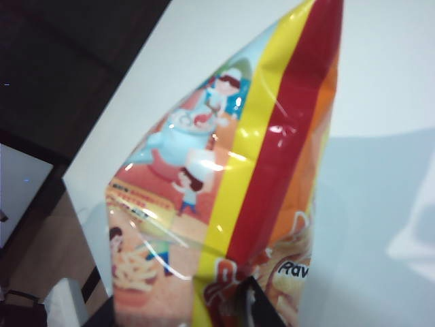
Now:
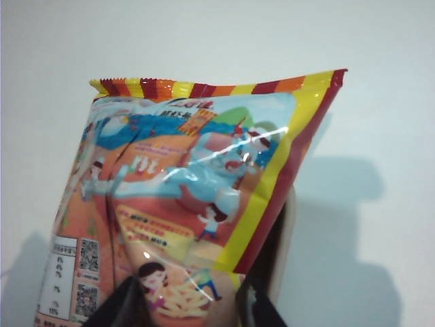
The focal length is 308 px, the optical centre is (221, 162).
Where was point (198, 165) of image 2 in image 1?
moved
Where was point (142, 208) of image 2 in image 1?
moved
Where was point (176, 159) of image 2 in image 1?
moved
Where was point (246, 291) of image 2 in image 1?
on the gripper
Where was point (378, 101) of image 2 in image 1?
[362, 161]
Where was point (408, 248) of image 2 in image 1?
[346, 265]
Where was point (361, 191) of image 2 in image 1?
[331, 220]
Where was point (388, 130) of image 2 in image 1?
[362, 183]
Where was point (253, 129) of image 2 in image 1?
moved
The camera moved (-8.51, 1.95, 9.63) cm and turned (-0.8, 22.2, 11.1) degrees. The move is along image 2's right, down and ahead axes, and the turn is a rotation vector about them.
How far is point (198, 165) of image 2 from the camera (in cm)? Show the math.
Match in image 1: it moved, so can't triangulate
Estimated depth ≈ 11.1 cm
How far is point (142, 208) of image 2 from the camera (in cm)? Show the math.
Match in image 1: it moved, so can't triangulate
Estimated depth ≈ 10.7 cm
